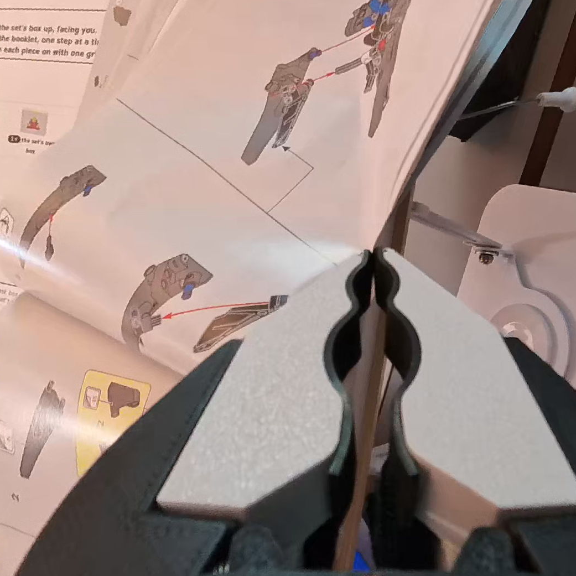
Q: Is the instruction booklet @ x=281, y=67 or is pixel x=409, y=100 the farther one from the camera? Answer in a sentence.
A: Between pixel x=409, y=100 and the instruction booklet @ x=281, y=67, the one that lies farther from the camera is the instruction booklet @ x=281, y=67.
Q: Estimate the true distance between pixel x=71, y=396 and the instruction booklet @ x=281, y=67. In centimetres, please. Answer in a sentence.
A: A straight line from pixel x=71, y=396 to the instruction booklet @ x=281, y=67 would be 18 cm long.
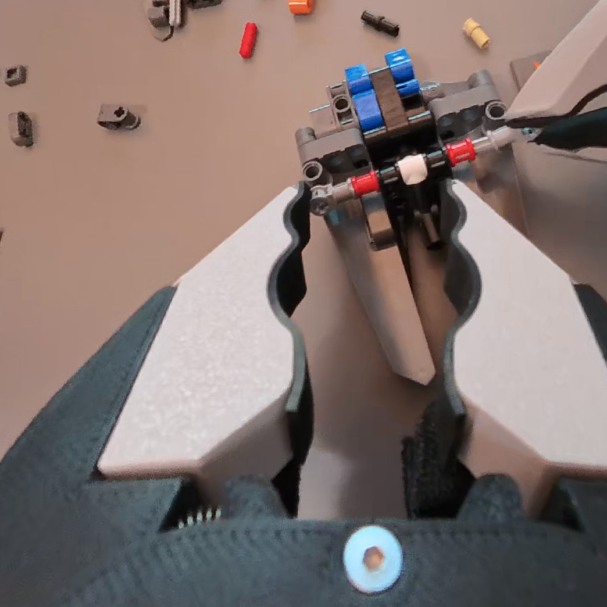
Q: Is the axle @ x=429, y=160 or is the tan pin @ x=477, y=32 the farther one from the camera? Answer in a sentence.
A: Between the tan pin @ x=477, y=32 and the axle @ x=429, y=160, the one that lies farther from the camera is the tan pin.
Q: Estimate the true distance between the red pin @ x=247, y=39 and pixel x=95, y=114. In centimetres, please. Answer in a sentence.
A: A straight line from the red pin @ x=247, y=39 to pixel x=95, y=114 would be 7 cm long.
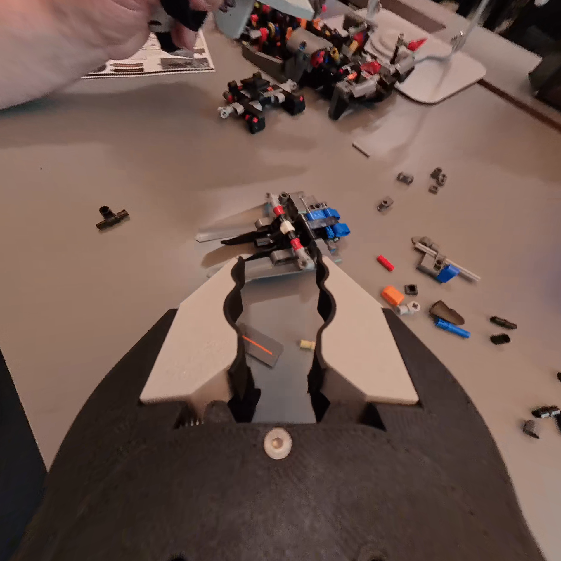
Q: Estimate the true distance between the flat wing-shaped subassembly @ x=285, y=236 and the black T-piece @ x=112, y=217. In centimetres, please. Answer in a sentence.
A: A straight line from the flat wing-shaped subassembly @ x=285, y=236 to the black T-piece @ x=112, y=217 would be 14 cm long.
